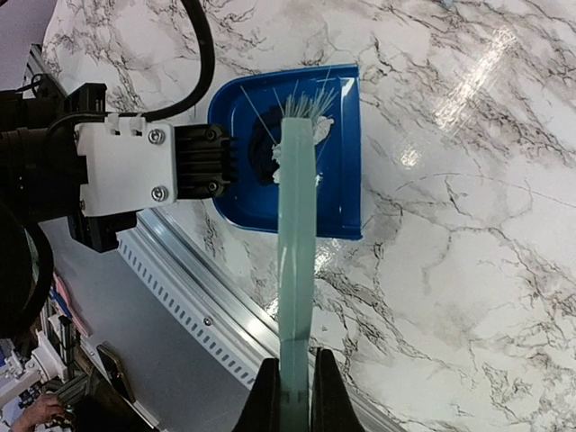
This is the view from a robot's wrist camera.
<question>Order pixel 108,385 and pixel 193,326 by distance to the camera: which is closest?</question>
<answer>pixel 193,326</answer>
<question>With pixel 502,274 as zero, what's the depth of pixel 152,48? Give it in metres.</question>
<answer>0.089 m</answer>
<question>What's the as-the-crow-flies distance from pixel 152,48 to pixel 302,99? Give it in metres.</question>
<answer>0.187 m</answer>
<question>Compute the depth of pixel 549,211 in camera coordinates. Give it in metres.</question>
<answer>0.163 m</answer>
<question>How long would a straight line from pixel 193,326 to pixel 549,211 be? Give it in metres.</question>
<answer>0.385 m</answer>
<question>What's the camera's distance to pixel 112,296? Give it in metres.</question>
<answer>0.441 m</answer>
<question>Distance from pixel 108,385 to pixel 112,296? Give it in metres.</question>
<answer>0.543 m</answer>
